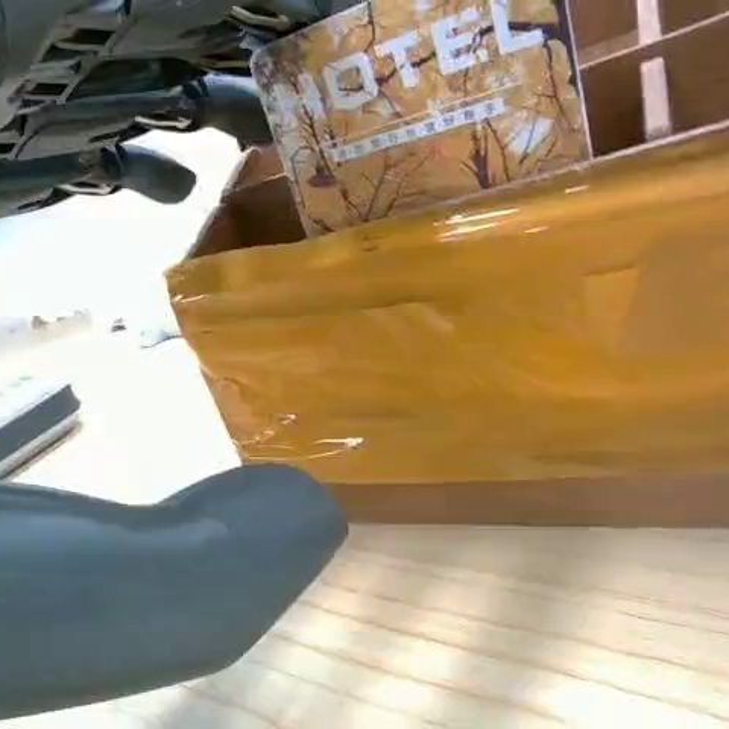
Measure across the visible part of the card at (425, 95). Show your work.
Actual size ~ 5.2 cm
Edge pixels: (276, 139), (568, 54)
Apparent size = sqrt((568 - 276)**2 + (139 - 54)**2) = 304 px
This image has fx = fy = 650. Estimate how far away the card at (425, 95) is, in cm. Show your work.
Depth = focal length * actual size / apparent size = 650 * 5.2 / 304 = 11.1 cm
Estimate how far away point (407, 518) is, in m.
0.154
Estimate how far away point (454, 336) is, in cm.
12.3
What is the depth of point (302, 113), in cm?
12.2
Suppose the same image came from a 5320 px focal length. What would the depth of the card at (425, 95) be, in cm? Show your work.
Depth = focal length * actual size / apparent size = 5320 * 5.2 / 304 = 91.0 cm
